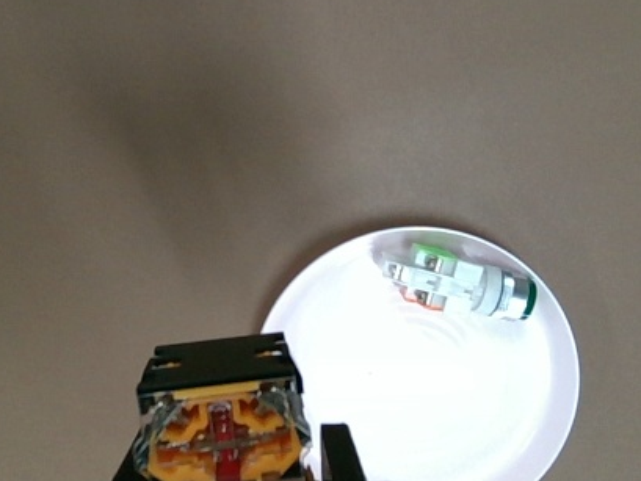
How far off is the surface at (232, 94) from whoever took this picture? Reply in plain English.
Depth: 0.341 meters.
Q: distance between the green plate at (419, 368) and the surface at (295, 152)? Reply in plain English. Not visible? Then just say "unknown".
unknown
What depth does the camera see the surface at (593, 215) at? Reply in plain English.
0.352 meters from the camera.
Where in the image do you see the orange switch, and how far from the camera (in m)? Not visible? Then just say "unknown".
(226, 437), 0.127 meters
